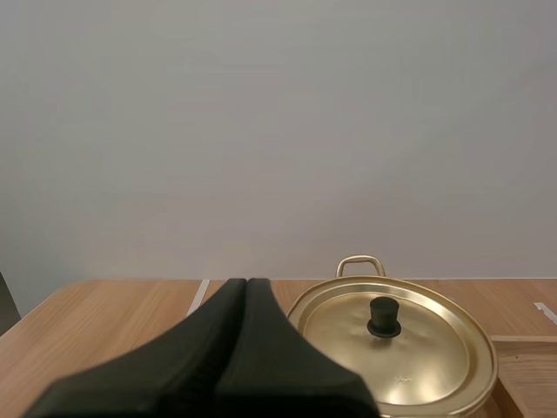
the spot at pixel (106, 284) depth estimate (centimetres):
51.1
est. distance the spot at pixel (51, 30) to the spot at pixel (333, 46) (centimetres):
33.0
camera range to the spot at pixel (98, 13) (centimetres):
38.3
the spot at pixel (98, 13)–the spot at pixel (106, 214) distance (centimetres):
25.7
